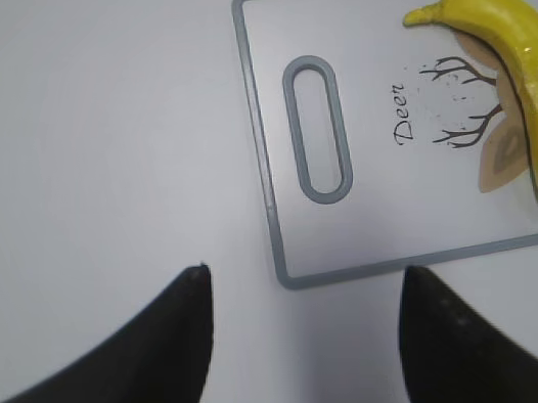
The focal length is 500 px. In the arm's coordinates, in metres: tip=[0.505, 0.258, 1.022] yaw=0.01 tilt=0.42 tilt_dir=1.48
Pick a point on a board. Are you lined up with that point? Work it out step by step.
Board: at (376, 43)
Where the gripper would land: (284, 233)
Gap right in the picture ≈ 0.068 m
Gap up in the picture ≈ 0.144 m
Picture right, in the arm's axes = (cos(yaw), sin(yaw)) = (cos(0.01), sin(0.01)) = (1.000, 0.010)
Picture up, in the arm's axes = (-sin(yaw), cos(yaw)) = (-0.010, 1.000)
Move = gap right × picture right + gap up × picture up = 0.068 × (1.000, 0.010) + 0.144 × (-0.010, 1.000) = (0.067, 0.145) m
Target = tip + move = (0.505, 0.258) + (0.067, 0.145) = (0.572, 0.403) m
Length of the move = √(0.067² + 0.145²) = 0.160 m
Lined up (within 0.02 m)? 0.160 ≥ 0.02, so no
